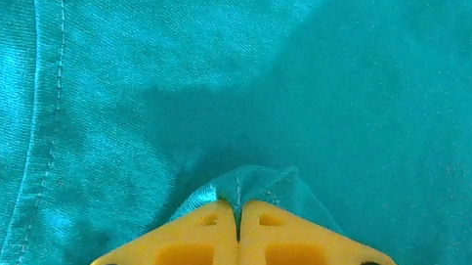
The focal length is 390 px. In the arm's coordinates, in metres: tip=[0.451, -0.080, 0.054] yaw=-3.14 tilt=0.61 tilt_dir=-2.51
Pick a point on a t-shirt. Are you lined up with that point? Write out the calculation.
T-shirt: pixel (223, 37)
Spot straight below the gripper: (198, 188)
Error right in the image ~ 0.008 m
Error up in the image ~ 0.045 m
Image right, in the arm's axes = (cos(yaw), sin(yaw)) = (cos(-3.14), sin(-3.14)) = (-1.000, -0.002)
Image up, in the arm's axes = (-sin(yaw), cos(yaw)) = (0.002, -1.000)
Move = error right * image right + error up * image up = 0.008 * (-1.000, -0.002) + 0.045 * (0.002, -1.000) = (-0.008, -0.045) m
New position = tip + move = (0.451, -0.080) + (-0.008, -0.045) = (0.443, -0.125) m
Length of the move = sqrt((-0.008)**2 + (-0.045)**2) = 0.046 m
Lined up (within 0.02 m)? 0.046 >= 0.02, so no
